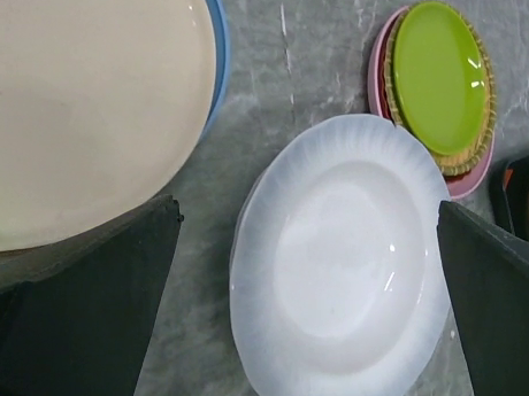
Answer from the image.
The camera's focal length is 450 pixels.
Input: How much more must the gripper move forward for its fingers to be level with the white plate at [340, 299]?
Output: About 4.9 centimetres.
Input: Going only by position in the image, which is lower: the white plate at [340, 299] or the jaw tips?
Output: The white plate at [340, 299].
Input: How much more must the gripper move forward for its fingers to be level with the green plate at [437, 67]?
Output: About 27.6 centimetres.
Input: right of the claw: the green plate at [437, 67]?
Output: Yes.
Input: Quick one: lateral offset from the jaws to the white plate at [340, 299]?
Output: Right: 1.7 centimetres.
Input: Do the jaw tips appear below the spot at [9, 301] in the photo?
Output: No.
